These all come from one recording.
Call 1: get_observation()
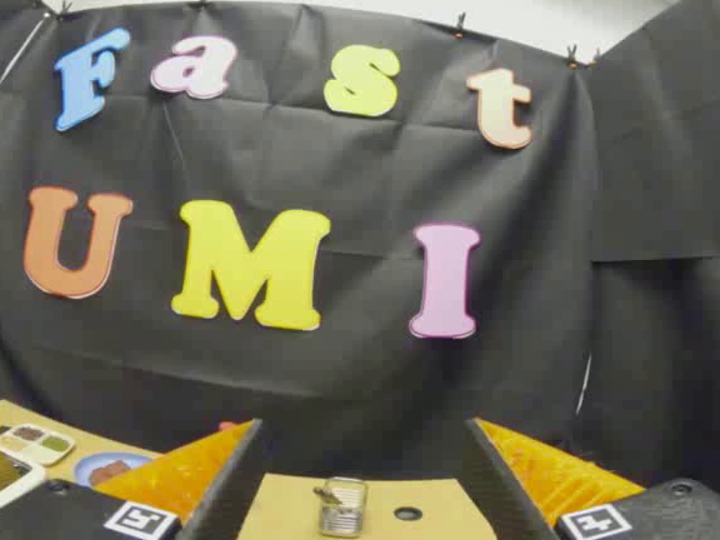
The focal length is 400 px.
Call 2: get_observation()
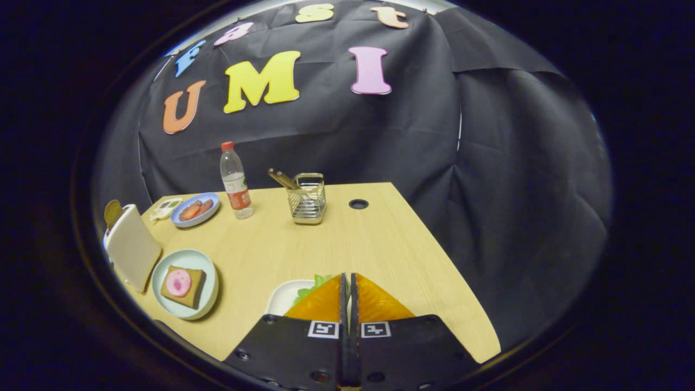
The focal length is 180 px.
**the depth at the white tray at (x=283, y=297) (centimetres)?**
21 cm.

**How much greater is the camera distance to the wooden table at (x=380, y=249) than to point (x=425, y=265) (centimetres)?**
5 cm.

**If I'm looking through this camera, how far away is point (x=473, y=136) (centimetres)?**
56 cm.

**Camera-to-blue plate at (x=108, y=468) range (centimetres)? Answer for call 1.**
60 cm.

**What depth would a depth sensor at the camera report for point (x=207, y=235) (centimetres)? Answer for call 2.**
35 cm.

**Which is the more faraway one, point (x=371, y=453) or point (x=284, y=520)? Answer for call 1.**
Point (x=371, y=453).

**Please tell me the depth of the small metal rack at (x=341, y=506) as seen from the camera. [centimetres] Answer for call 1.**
57 cm.

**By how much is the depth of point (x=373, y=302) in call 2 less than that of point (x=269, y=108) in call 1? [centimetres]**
84 cm.

